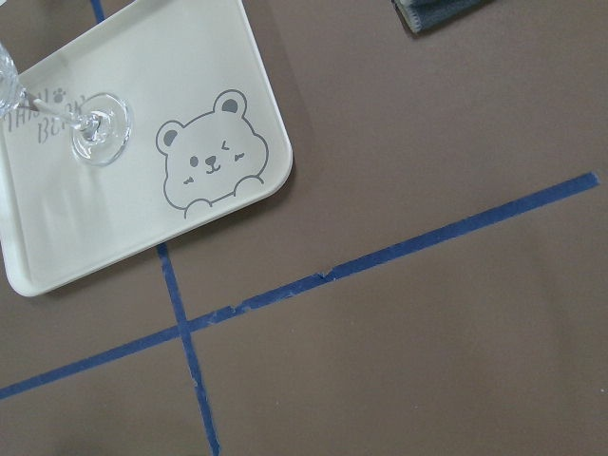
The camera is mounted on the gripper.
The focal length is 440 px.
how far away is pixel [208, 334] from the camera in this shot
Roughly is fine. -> 36 centimeters
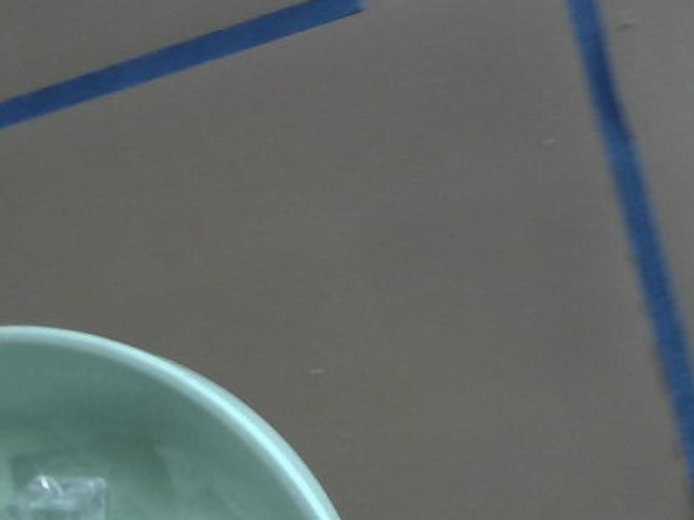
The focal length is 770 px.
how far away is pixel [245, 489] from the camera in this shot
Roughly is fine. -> 20 centimeters
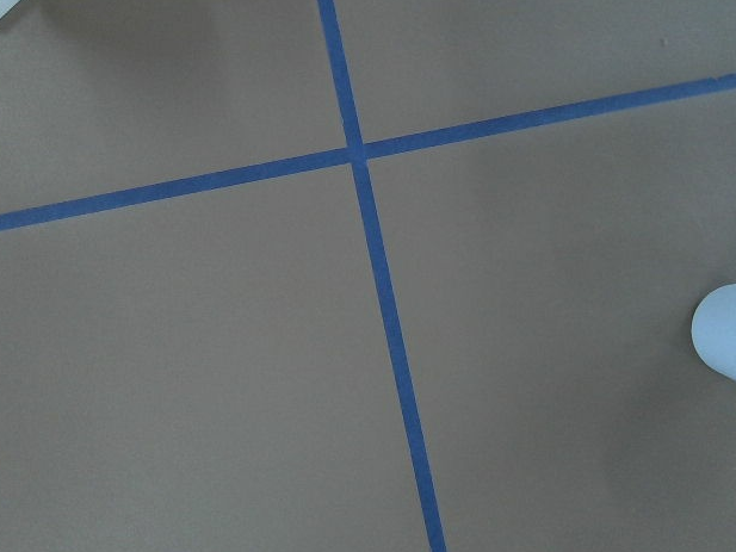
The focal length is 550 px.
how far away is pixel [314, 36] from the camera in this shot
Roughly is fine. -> 34 centimeters
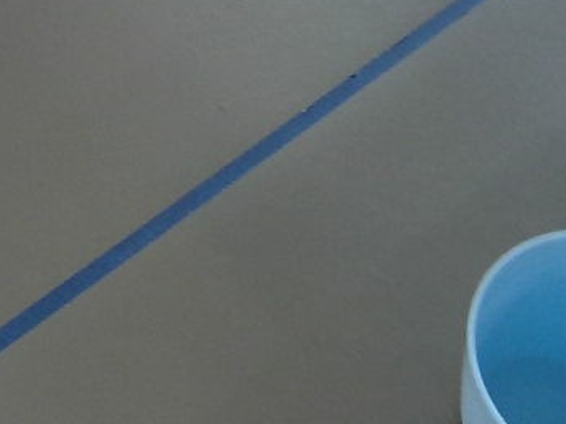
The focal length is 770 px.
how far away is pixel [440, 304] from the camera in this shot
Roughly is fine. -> 32 centimeters
